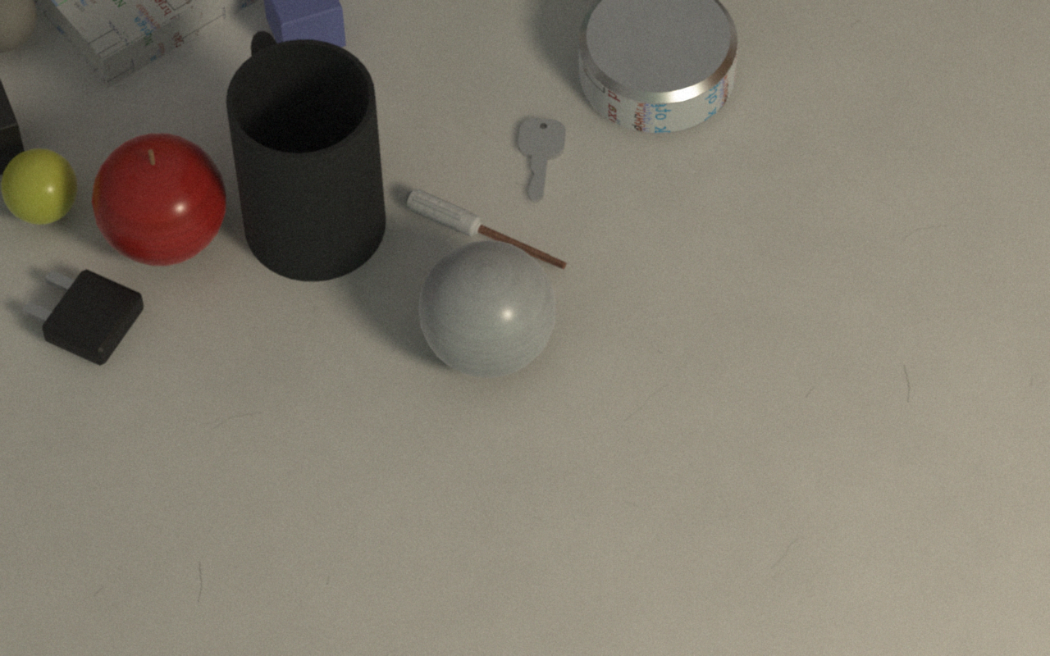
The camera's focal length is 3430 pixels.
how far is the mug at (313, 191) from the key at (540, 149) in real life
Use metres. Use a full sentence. Measured in 3D, the distance from the key at (540, 149) to the mug at (313, 191) is 0.16 m.
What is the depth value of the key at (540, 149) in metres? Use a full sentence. The z-distance from the camera to the key at (540, 149) is 1.83 m.
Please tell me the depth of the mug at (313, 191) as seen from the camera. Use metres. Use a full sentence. The mug at (313, 191) has a depth from the camera of 1.72 m.
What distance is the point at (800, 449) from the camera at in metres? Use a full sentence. From the viewpoint of this photo, the point at (800, 449) is 1.73 m away.
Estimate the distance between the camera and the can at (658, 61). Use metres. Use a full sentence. From the lens, the can at (658, 61) is about 1.82 m away.
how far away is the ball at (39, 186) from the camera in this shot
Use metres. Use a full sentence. In camera coordinates, the ball at (39, 186) has a depth of 1.78 m.
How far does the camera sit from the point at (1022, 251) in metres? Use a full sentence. In camera coordinates, the point at (1022, 251) has a depth of 1.79 m.
